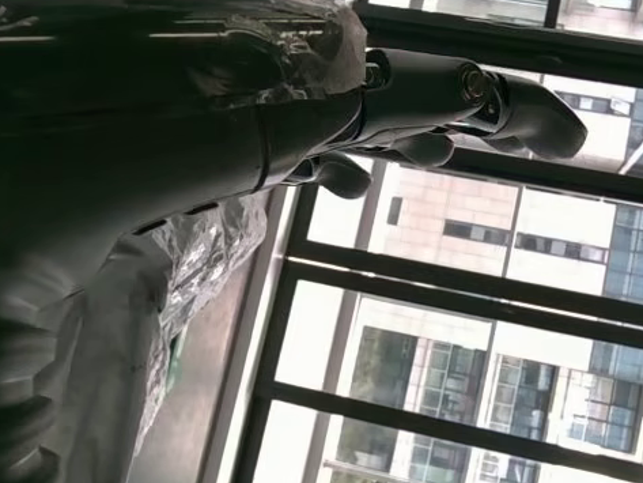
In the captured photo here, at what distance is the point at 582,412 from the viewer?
96.77 inches

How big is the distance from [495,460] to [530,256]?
970 mm

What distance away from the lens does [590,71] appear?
8.688 feet

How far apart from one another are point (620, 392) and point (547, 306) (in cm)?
50.4

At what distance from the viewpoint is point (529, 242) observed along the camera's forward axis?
106.57 inches

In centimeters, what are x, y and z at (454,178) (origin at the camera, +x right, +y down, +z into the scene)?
(66.9, -31.4, 290.1)

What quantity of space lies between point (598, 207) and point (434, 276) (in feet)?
2.80

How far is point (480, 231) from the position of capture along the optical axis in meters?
2.80

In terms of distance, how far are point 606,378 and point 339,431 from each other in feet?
4.21

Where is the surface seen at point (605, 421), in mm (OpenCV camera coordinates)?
(1264, 802, 2417)

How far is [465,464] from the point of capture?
260.1 centimetres

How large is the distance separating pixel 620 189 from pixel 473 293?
33.31 inches

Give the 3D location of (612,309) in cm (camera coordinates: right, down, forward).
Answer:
(132.5, 30.7, 249.7)

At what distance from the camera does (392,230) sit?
2953mm

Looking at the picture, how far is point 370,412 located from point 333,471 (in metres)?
0.34

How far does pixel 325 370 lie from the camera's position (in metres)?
2.89

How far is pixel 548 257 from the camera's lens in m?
2.66

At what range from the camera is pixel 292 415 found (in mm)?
2901
